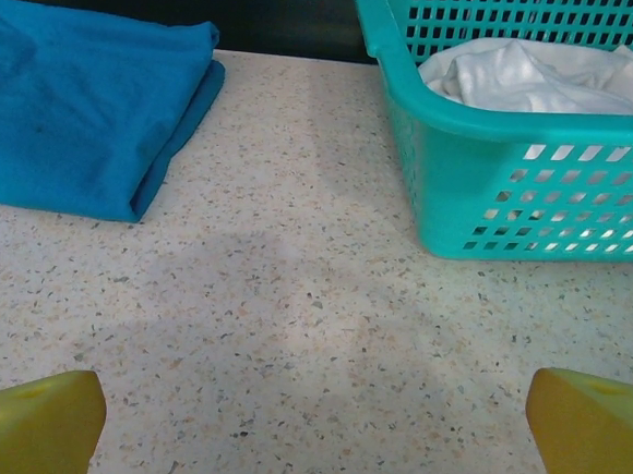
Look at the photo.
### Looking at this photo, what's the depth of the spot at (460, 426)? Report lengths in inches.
6.8 in.

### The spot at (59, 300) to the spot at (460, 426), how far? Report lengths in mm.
192 mm.

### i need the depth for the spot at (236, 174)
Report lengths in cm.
28.0 cm.

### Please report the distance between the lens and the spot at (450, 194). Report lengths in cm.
18.7 cm.

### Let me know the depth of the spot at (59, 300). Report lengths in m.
0.205 m.

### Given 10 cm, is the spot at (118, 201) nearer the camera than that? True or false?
False.

